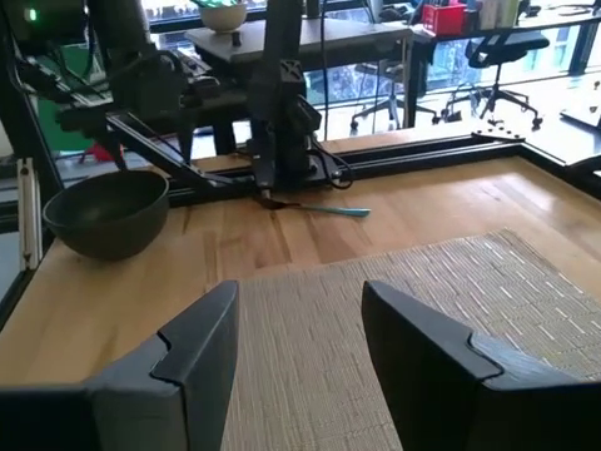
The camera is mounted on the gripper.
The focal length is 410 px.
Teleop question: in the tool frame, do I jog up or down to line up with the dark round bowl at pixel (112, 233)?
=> It's down.
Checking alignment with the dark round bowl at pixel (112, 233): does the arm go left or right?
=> That's left.
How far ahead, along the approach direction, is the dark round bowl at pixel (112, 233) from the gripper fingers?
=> Roughly 333 millimeters.
